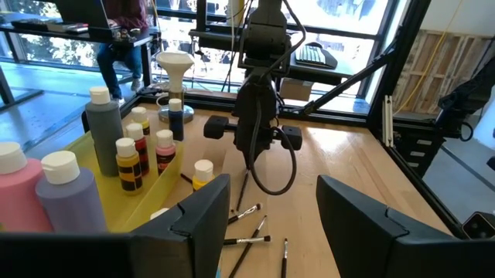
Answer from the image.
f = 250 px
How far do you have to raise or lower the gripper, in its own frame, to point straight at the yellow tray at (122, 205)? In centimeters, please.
18.3 cm down.

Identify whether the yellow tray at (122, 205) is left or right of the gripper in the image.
Left.

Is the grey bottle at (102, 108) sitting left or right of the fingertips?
Left.

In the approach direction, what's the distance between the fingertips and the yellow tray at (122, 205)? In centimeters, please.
25.0 cm.

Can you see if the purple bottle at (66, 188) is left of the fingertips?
Yes.

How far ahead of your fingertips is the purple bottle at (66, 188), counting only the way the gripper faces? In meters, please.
0.115 m.

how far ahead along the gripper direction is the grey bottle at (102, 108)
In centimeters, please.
30.0 cm.

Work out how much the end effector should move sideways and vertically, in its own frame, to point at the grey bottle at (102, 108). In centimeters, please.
25.0 cm left, then 3.2 cm down.

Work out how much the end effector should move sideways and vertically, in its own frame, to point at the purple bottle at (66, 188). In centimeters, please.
19.0 cm left, then 7.0 cm down.

